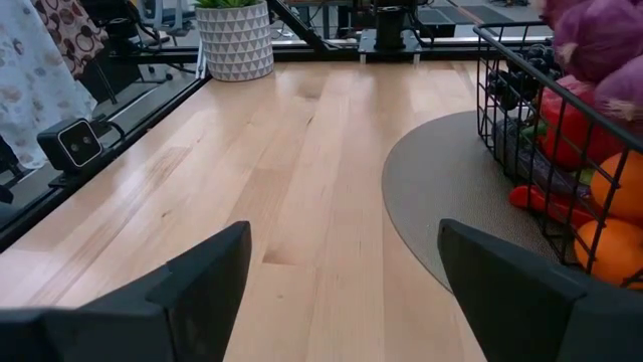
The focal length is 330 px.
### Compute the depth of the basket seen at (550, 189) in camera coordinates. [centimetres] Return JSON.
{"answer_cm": 25}

